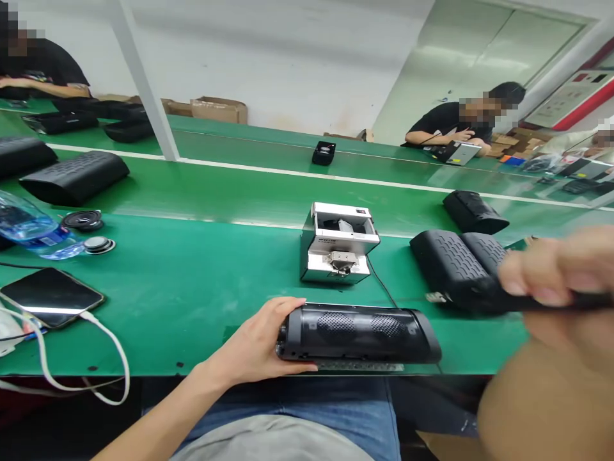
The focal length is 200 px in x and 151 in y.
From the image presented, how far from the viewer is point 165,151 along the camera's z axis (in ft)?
2.348

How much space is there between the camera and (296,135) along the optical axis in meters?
1.335

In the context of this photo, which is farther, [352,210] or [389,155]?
[389,155]

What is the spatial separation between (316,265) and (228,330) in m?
0.214

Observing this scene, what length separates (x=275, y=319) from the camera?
28.3cm

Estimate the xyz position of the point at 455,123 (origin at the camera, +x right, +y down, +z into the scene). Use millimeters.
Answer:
(1014, -981, 1453)

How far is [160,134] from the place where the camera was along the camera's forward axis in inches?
26.11

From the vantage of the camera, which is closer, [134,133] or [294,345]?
[294,345]

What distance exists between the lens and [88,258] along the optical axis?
39.1cm

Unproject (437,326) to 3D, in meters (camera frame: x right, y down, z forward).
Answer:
(0.261, 0.258, 0.425)

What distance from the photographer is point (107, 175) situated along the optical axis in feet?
1.798

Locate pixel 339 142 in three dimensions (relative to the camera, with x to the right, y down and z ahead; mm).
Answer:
(238, -881, 1527)

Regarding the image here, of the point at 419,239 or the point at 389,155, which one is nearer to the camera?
the point at 419,239

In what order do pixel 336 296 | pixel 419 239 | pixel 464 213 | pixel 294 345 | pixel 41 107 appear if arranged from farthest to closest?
pixel 41 107 → pixel 464 213 → pixel 419 239 → pixel 336 296 → pixel 294 345

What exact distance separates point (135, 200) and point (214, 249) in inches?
15.81

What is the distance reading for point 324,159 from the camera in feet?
3.106

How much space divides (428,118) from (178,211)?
6.234 feet

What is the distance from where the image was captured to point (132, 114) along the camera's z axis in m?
0.959

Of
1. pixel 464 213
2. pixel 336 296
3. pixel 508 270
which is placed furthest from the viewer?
pixel 464 213

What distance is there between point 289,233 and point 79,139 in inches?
46.27

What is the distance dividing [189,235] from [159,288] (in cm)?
16.9

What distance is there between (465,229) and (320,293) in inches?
23.97

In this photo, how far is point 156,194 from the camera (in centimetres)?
65.2
